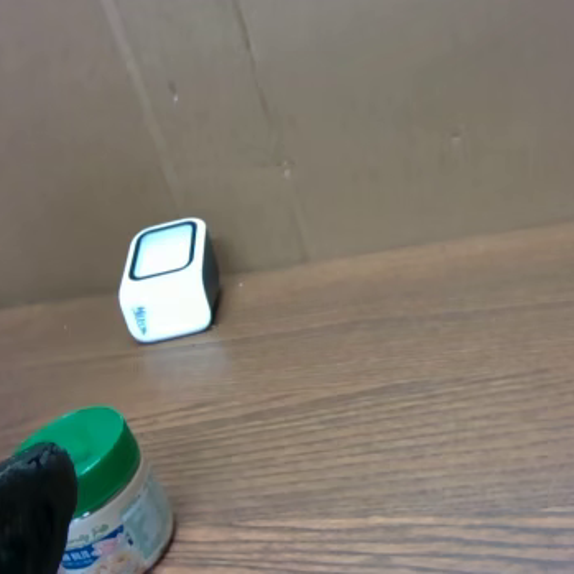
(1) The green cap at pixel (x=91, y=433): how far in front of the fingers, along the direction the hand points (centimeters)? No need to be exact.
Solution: 16 cm forward.
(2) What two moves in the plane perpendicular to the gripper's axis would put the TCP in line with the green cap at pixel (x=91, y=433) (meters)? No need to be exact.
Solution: It's 0.13 m left and 0.13 m down.
